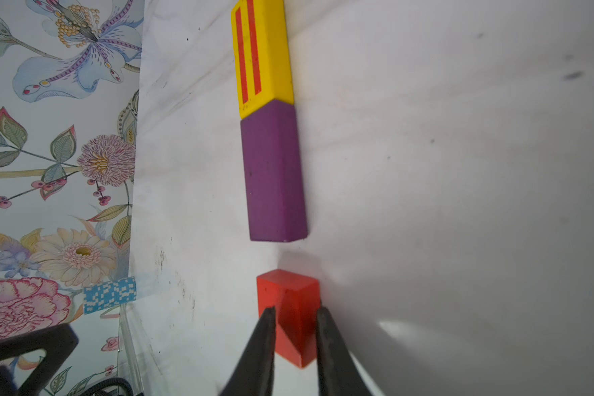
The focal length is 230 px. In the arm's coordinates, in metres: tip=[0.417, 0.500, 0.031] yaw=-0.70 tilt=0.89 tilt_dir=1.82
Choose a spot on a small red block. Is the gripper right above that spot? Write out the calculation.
Small red block: pixel (292, 298)
Where the gripper would land: (294, 322)
Gap right in the image ≈ 0.002 m
Gap up in the image ≈ 0.011 m
Image right, in the arm's axes = (cos(yaw), sin(yaw)) = (cos(-0.70), sin(-0.70)) = (0.765, -0.644)
Image up, in the arm's axes = (-sin(yaw), cos(yaw)) = (0.644, 0.765)
Move = gap right × image right + gap up × image up = 0.002 × (0.765, -0.644) + 0.011 × (0.644, 0.765) = (0.009, 0.007) m
Goal = tip + move = (0.417, 0.500) + (0.009, 0.007) = (0.426, 0.507) m
Distance to move = √(0.009² + 0.007²) = 0.011 m
Lined up (within 0.02 m)? 0.011 < 0.02, so yes
